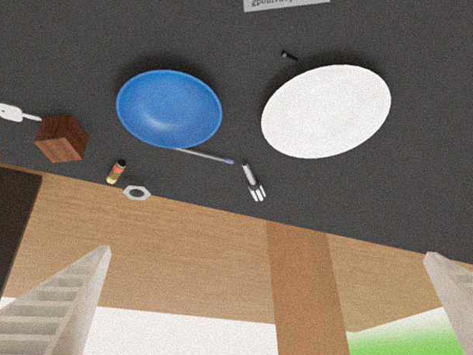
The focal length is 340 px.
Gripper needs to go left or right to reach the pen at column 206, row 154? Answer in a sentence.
Measured against the claw, the pen at column 206, row 154 lies left.
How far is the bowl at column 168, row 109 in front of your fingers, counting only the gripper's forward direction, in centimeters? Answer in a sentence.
The bowl at column 168, row 109 lies ahead of the gripper tips, along the gripper axis, by 31.4 centimeters.
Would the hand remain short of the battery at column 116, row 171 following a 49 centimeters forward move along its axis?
no
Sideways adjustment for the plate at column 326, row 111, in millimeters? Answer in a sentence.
The arm's lateral step to align the jaws with the plate at column 326, row 111 is 107 millimeters to the right.
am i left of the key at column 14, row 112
no
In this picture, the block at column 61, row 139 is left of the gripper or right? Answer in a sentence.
With the gripper as reference, the block at column 61, row 139 sits to the left.
